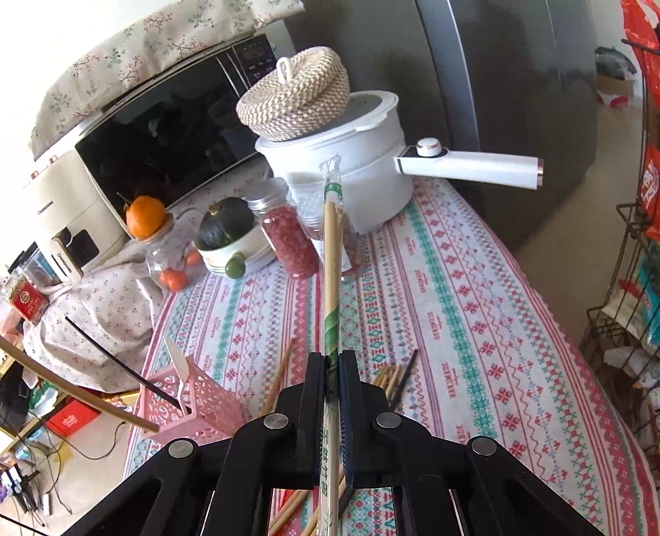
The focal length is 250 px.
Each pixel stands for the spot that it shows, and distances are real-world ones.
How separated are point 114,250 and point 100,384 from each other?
0.376m

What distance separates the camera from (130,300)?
602 millimetres

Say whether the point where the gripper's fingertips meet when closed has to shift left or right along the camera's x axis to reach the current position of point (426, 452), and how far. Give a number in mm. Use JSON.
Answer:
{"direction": "right", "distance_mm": 25}

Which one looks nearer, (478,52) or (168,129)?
(478,52)

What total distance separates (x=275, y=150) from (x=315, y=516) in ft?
1.433

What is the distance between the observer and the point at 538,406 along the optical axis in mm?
215

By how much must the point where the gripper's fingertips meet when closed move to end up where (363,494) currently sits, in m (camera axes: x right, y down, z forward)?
(0.028, 0.159, 0.093)

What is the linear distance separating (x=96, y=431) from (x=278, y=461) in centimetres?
117.4

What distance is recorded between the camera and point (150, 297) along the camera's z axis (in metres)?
0.614

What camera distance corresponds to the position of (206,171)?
57.5 centimetres

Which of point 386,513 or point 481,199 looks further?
point 481,199

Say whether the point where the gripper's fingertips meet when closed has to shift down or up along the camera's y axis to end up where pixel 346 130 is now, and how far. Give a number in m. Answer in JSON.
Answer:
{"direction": "up", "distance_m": 0.222}

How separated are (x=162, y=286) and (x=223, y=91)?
1.385 ft

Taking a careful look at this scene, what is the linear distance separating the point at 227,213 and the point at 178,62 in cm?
33.8

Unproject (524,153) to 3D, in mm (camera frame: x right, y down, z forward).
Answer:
(439, -281, 547)

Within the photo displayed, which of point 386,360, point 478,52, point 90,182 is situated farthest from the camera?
point 90,182

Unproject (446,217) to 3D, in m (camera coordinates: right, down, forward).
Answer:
(0.181, -0.094, 0.448)

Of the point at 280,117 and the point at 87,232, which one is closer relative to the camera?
the point at 280,117

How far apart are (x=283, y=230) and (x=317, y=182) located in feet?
0.271

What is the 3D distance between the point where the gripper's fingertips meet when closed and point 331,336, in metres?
0.011

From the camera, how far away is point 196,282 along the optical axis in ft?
1.791

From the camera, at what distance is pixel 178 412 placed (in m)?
0.296

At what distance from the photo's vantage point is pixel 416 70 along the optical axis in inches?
18.09

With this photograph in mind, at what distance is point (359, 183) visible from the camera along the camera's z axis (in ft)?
1.341

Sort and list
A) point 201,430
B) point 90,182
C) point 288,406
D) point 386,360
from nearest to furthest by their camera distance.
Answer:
point 288,406, point 201,430, point 386,360, point 90,182

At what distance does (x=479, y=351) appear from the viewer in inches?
11.20

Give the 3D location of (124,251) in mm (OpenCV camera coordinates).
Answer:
(-481, -60, 588)
